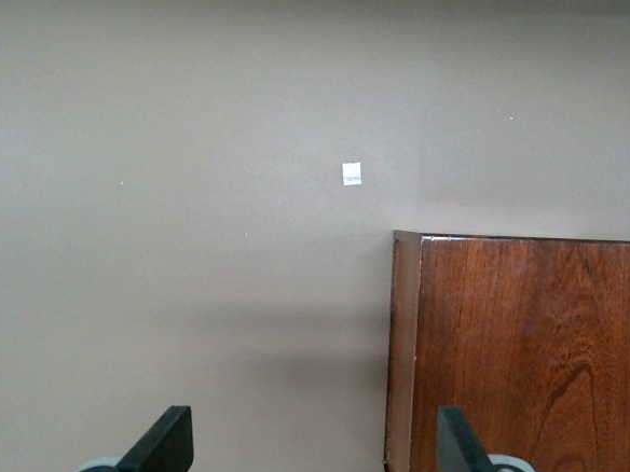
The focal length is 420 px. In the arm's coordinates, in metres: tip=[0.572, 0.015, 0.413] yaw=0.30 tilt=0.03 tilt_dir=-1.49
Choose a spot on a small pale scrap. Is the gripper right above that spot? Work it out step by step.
Small pale scrap: pixel (352, 169)
Going straight down, the gripper lands at: (336, 274)
Error right in the picture ≈ 0.024 m
Error up in the picture ≈ 0.142 m
Picture right, in the arm's axes = (cos(yaw), sin(yaw)) = (cos(0.30), sin(0.30)) = (0.955, 0.296)
Picture up, in the arm's axes = (-sin(yaw), cos(yaw)) = (-0.296, 0.955)
Move = error right × picture right + error up × picture up = 0.024 × (0.955, 0.296) + 0.142 × (-0.296, 0.955) = (-0.019, 0.143) m
Target = tip + move = (0.572, 0.015) + (-0.019, 0.143) = (0.553, 0.158) m
Distance to move = √((-0.019)² + 0.143²) = 0.144 m
Lined up (within 0.02 m)? 0.144 ≥ 0.02, so no
